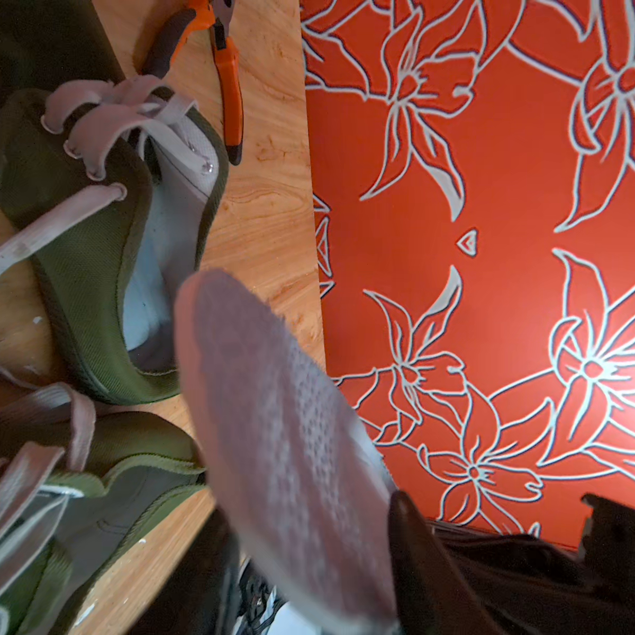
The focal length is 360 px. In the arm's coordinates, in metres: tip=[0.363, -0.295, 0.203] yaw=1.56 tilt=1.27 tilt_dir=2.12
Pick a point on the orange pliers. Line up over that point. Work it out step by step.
Orange pliers: at (171, 36)
Where the gripper would land: (71, 465)
Gap right in the image ≈ 0.116 m
Gap up in the image ≈ 0.260 m
Image right, in the arm's axes = (cos(yaw), sin(yaw)) = (cos(1.56), sin(1.56)) = (0.011, 1.000)
Image up, in the arm's axes = (-sin(yaw), cos(yaw)) = (-1.000, 0.011)
Move = gap right × image right + gap up × image up = 0.116 × (0.011, 1.000) + 0.260 × (-1.000, 0.011) = (-0.259, 0.119) m
New position = tip + move = (0.363, -0.295) + (-0.259, 0.119) = (0.104, -0.176) m
Length of the move = √((-0.259)² + 0.119²) = 0.285 m
Lined up before moving (within 0.02 m)? 0.285 ≥ 0.02, so no
